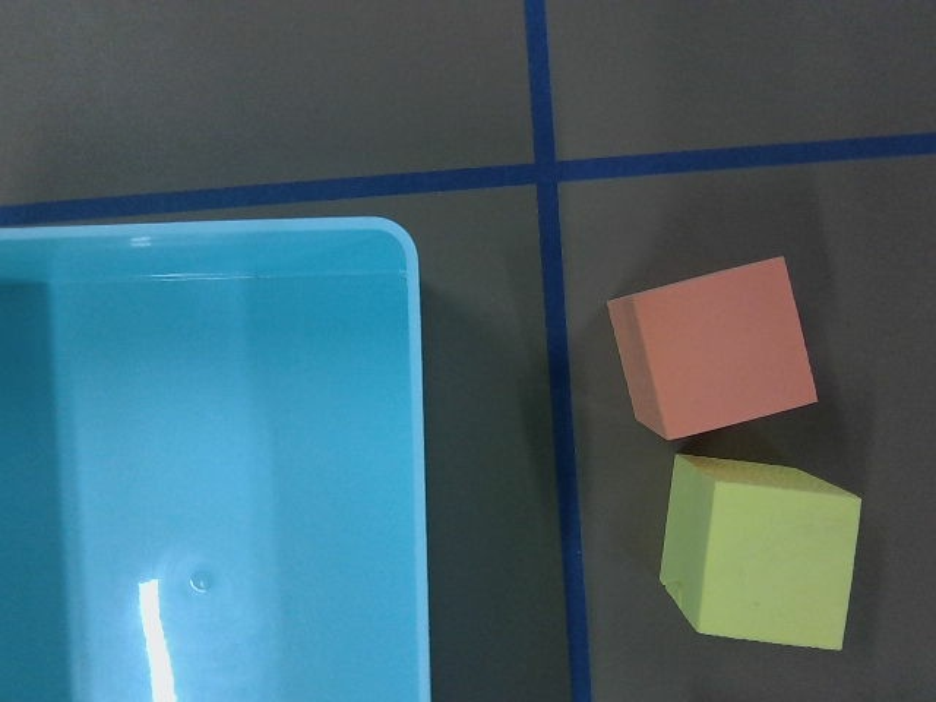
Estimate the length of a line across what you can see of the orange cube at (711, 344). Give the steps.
Actual size ≈ 6.0 cm
Opposite edges: (694, 278), (731, 422)
Apparent size = sqrt((731 - 694)^2 + (422 - 278)^2) = 149 px
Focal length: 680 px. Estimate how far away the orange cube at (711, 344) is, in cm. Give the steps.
Distance = focal length * actual size / apparent size = 680 * 6.0 / 149 = 27.4 cm
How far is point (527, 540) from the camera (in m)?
0.337
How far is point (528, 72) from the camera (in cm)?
32.5
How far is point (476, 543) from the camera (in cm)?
33.8
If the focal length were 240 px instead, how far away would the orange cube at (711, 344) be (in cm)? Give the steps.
Distance = focal length * actual size / apparent size = 240 * 6.0 / 149 = 9.7 cm
